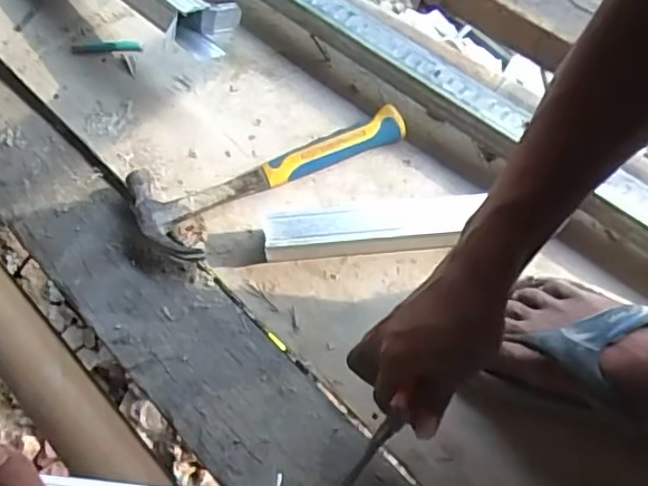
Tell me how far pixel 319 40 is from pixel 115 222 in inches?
11.76

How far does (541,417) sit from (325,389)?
18.0 centimetres

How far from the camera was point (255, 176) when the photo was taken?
62.1 centimetres

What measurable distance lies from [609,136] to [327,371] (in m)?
0.305

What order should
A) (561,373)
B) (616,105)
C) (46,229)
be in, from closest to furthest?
(616,105)
(561,373)
(46,229)

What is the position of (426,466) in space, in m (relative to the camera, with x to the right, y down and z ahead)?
(0.085, 0.186, 0.527)

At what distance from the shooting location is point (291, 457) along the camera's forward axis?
20.75 inches

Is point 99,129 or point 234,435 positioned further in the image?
point 99,129

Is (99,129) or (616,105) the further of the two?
(99,129)

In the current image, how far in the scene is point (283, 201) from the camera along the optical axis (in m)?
0.625

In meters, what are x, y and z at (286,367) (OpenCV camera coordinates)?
(-0.034, 0.111, 0.562)

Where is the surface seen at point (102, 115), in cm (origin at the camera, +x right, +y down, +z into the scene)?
(-24.3, -14.0, 67.6)

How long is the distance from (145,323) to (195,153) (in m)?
0.187

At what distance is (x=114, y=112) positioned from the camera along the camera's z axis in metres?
0.676

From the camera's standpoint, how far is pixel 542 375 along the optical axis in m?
0.514

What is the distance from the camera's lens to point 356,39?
2.167ft

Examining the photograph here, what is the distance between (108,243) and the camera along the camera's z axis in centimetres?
61.8

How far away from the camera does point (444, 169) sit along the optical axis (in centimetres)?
64.4

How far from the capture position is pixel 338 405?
54.7 cm

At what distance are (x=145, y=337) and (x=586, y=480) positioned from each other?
0.394 meters

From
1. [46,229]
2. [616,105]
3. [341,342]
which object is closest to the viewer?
[616,105]

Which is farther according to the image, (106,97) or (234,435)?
(106,97)

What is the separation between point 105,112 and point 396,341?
440 millimetres
